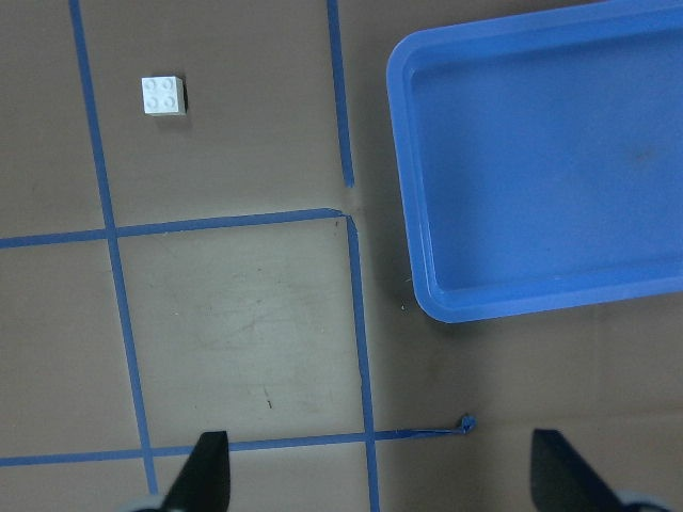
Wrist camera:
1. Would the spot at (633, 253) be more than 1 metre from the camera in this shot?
nope
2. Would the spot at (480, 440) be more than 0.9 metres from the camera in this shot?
nope
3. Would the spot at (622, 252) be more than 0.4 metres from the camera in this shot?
yep
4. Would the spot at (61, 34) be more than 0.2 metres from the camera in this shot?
yep
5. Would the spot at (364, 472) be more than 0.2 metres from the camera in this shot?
yep
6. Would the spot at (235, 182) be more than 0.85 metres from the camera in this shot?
nope
